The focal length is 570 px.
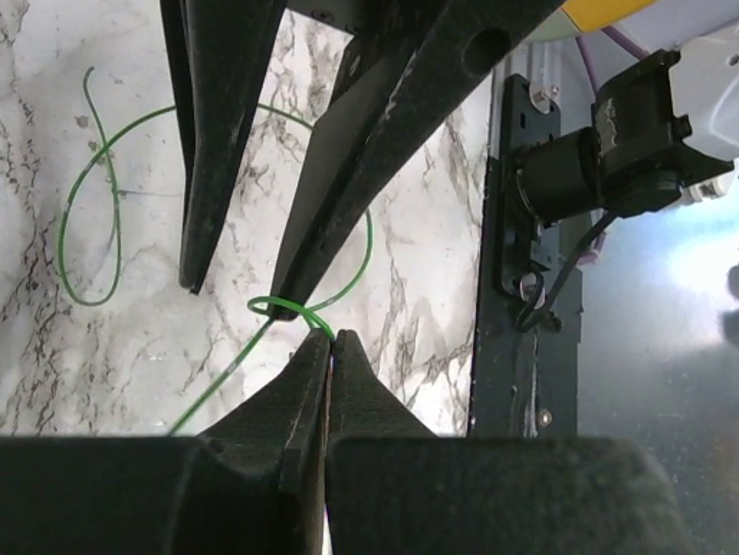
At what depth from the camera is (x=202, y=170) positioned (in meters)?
0.11

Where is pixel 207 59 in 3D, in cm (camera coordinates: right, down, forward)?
(-2.8, -3.8, 9.8)

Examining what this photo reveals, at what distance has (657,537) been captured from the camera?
0.03 m

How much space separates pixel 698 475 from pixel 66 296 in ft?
2.01

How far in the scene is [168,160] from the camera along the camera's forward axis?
0.908ft

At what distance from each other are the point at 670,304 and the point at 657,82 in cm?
33.3

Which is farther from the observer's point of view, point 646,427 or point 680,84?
point 646,427

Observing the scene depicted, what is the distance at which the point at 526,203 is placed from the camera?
0.44 meters

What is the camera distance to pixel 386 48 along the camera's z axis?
0.382 feet

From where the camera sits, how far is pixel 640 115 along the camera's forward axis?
1.159 ft

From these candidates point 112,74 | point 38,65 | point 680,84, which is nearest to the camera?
point 38,65

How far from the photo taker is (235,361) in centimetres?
28.1

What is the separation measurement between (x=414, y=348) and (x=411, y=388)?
2.6cm

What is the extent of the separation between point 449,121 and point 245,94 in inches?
13.52

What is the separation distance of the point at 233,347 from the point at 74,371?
0.243ft

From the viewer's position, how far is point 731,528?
610 mm

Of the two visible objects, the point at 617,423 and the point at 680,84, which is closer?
the point at 680,84

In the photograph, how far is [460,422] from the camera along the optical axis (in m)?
0.38

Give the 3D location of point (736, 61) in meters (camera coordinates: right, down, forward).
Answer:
(0.205, -0.121, 0.314)

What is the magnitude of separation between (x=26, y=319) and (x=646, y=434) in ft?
1.68

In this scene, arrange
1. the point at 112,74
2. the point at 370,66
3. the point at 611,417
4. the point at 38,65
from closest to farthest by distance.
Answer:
1. the point at 370,66
2. the point at 38,65
3. the point at 112,74
4. the point at 611,417

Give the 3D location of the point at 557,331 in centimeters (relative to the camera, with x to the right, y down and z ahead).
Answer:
(15.2, 4.4, 46.0)

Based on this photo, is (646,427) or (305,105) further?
(646,427)
